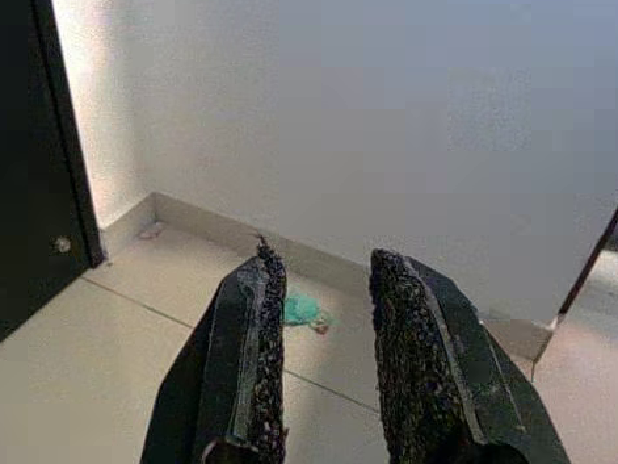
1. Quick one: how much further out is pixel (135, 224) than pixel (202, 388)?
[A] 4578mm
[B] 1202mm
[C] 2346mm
[B]
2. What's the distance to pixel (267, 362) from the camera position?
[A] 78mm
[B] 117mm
[A]
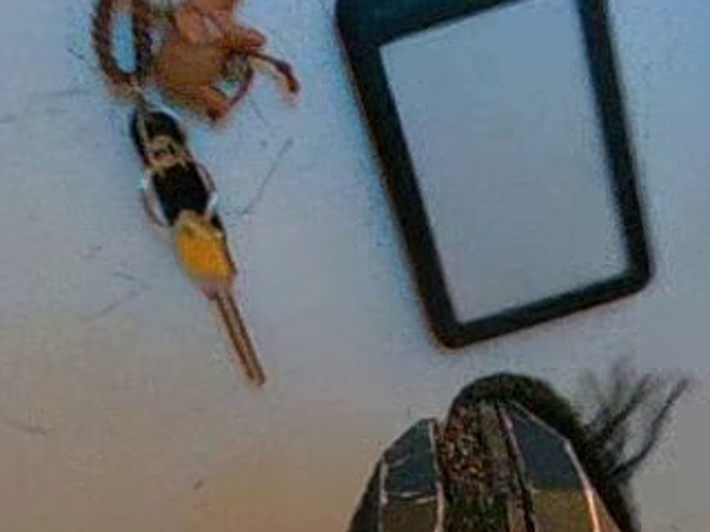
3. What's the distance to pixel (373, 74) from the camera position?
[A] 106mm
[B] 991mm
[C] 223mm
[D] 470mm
[C]
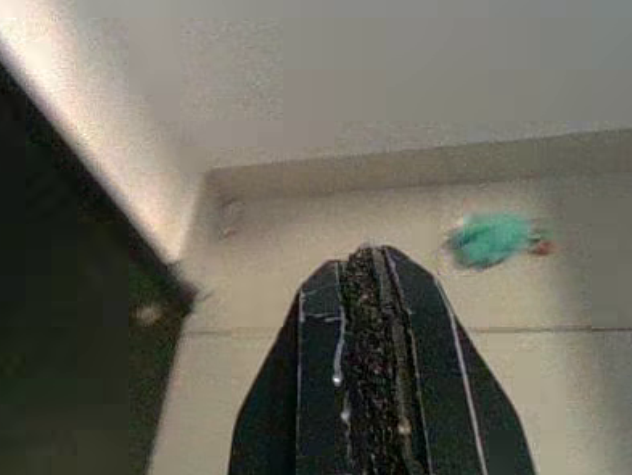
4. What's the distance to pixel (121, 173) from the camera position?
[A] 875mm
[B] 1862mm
[A]
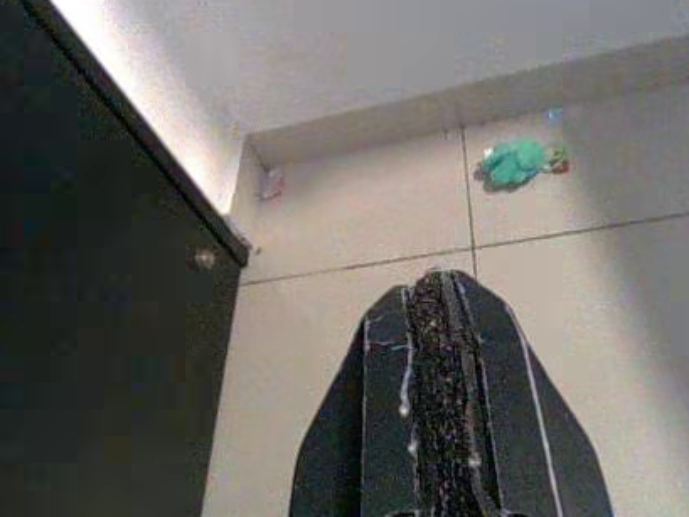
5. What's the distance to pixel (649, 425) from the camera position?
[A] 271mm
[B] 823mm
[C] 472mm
[B]
